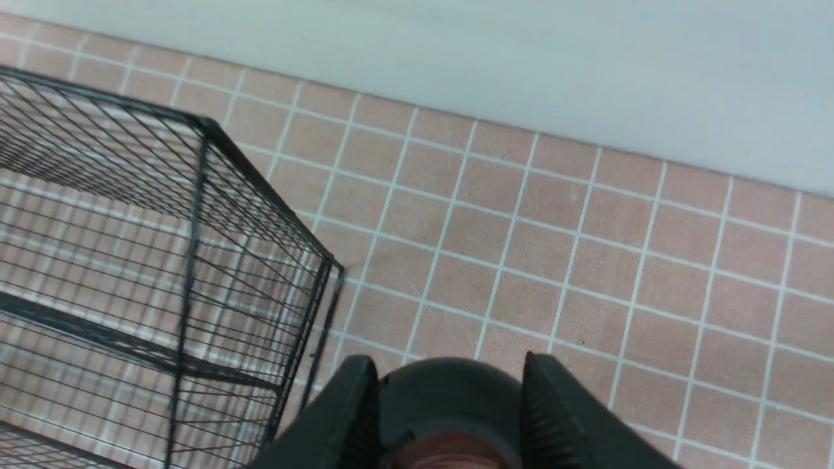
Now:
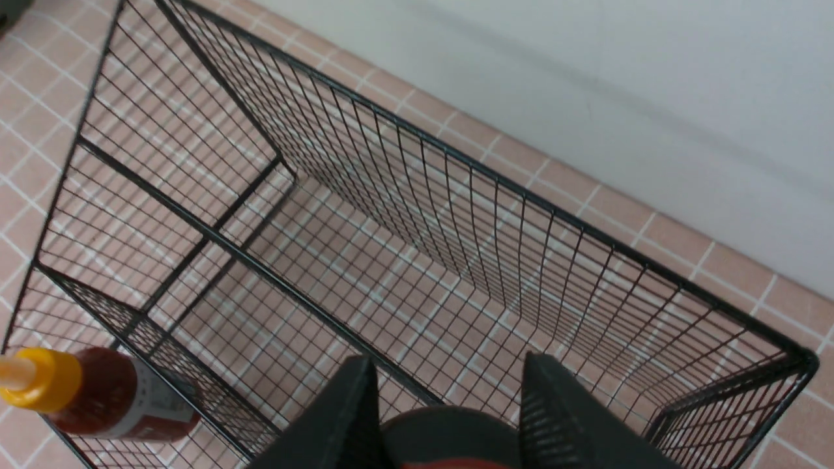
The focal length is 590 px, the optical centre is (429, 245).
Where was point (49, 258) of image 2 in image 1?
out of view
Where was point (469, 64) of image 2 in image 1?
out of view
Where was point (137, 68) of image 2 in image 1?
out of view
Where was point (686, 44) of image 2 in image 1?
out of view
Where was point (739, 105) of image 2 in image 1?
out of view
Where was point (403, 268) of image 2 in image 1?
[70, 211]
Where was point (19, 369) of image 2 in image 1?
out of view
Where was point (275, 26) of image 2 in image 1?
out of view
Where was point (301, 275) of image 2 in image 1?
out of view
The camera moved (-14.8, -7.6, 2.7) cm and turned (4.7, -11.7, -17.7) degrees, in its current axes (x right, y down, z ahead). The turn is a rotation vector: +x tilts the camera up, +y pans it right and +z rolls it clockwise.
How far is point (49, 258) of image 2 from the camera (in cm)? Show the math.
In image 1: out of view, so can't triangulate
Depth: about 56.2 cm
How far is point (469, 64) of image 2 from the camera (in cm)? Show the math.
In image 1: out of view, so can't triangulate
Depth: about 46.3 cm
